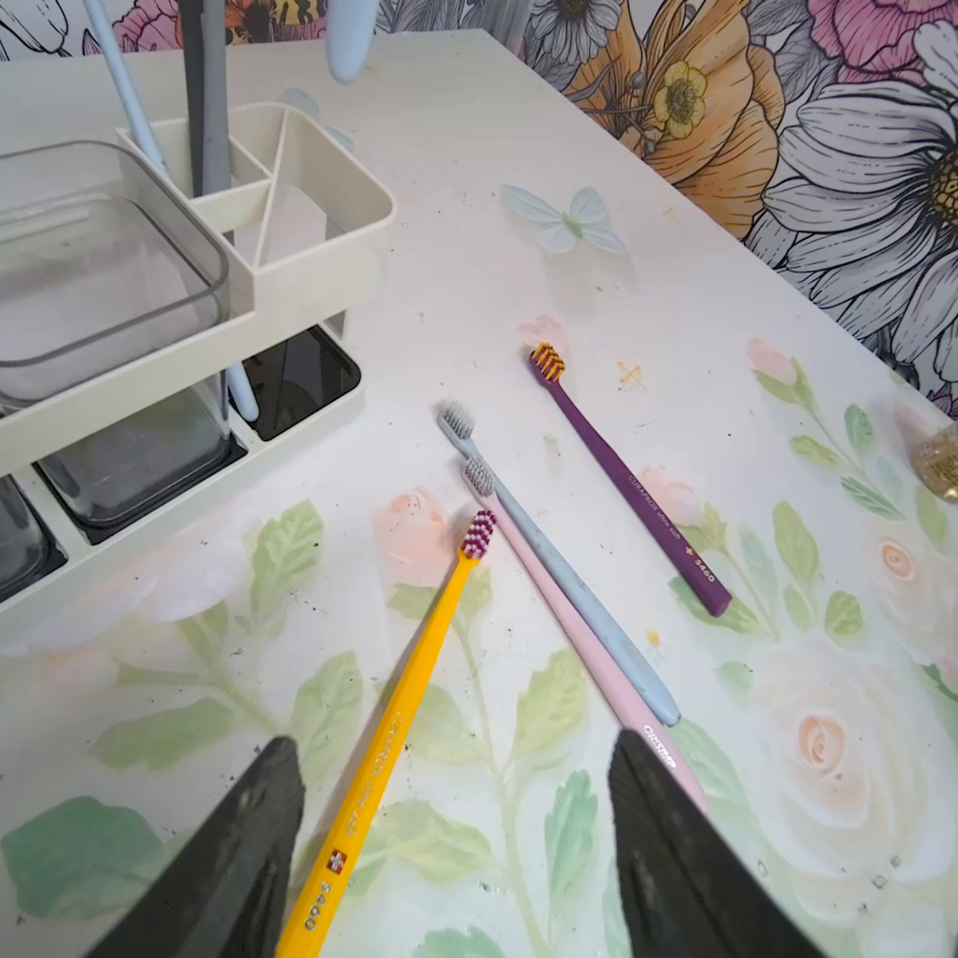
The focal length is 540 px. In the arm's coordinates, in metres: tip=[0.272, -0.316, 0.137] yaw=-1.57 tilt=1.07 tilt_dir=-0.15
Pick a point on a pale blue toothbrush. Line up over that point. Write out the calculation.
Pale blue toothbrush: at (348, 41)
Going straight down, the gripper lands at: (370, 805)
Offset right in the picture ≈ -0.042 m
Offset up in the picture ≈ 0.187 m
Picture right, in the arm's axes = (cos(yaw), sin(yaw)) = (cos(-1.57), sin(-1.57)) = (0.001, -1.000)
Picture up, in the arm's axes = (-sin(yaw), cos(yaw)) = (1.000, 0.001)
Move = offset right * picture right + offset up * picture up = -0.042 * (0.001, -1.000) + 0.187 * (1.000, 0.001) = (0.187, 0.042) m
Goal = tip + move = (0.272, -0.316) + (0.187, 0.042) = (0.459, -0.274) m
Distance to move = sqrt(0.187^2 + 0.042^2) = 0.192 m
Lined up already (within 0.02 m)? 0.192 >= 0.02, so no
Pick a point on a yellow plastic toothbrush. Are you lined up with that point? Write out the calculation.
Yellow plastic toothbrush: at (397, 721)
Going straight down, the gripper lands at: (370, 805)
Offset right in the picture ≈ 0.009 m
Offset up in the picture ≈ 0.027 m
Picture right, in the arm's axes = (cos(yaw), sin(yaw)) = (cos(-1.57), sin(-1.57)) = (0.001, -1.000)
Picture up, in the arm's axes = (-sin(yaw), cos(yaw)) = (1.000, 0.001)
Move = offset right * picture right + offset up * picture up = 0.009 * (0.001, -1.000) + 0.027 * (1.000, 0.001) = (0.027, -0.009) m
Goal = tip + move = (0.272, -0.316) + (0.027, -0.009) = (0.299, -0.325) m
Distance to move = sqrt(0.027^2 + (-0.009)^2) = 0.028 m
Lined up (within 0.02 m)? 0.028 >= 0.02, so no
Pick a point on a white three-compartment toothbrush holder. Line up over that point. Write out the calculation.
White three-compartment toothbrush holder: at (328, 178)
Going straight down, the gripper lands at: (370, 805)
Offset right in the picture ≈ -0.047 m
Offset up in the picture ≈ 0.208 m
Picture right, in the arm's axes = (cos(yaw), sin(yaw)) = (cos(-1.57), sin(-1.57)) = (0.001, -1.000)
Picture up, in the arm's axes = (-sin(yaw), cos(yaw)) = (1.000, 0.001)
Move = offset right * picture right + offset up * picture up = -0.047 * (0.001, -1.000) + 0.208 * (1.000, 0.001) = (0.208, 0.047) m
Goal = tip + move = (0.272, -0.316) + (0.208, 0.047) = (0.480, -0.269) m
Distance to move = sqrt(0.208^2 + 0.047^2) = 0.213 m
Lined up already (within 0.02 m)? 0.213 >= 0.02, so no
